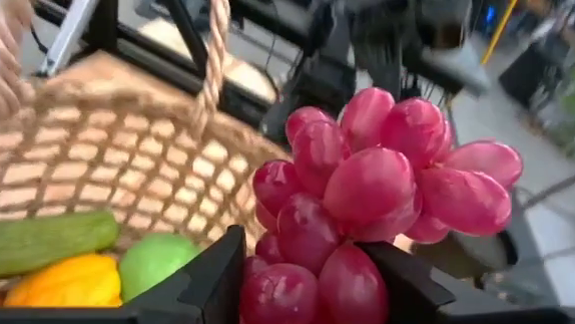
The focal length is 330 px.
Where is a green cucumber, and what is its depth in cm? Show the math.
Position in the image: (1, 249)
Edge pixels: (31, 219), (37, 268)
Apparent size = √((37 − 31)² + (268 − 219)²) = 49 px
Actual size ≈ 3.4 cm
Depth = focal length × actual size / apparent size = 330 × 3.4 / 49 = 22.9 cm
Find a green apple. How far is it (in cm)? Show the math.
Position in the image: (163, 251)
Edge pixels: (121, 281), (185, 237)
Apparent size = √((185 − 121)² + (281 − 237)²) = 78 px
Actual size ≈ 6.0 cm
Depth = focal length × actual size / apparent size = 330 × 6.0 / 78 = 25.4 cm
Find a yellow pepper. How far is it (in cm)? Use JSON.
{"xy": [78, 282], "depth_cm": 23.3}
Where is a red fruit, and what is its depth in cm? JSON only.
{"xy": [353, 290], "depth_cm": 7.4}
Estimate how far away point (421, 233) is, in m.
0.088
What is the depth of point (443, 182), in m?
0.082
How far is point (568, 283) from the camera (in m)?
2.149
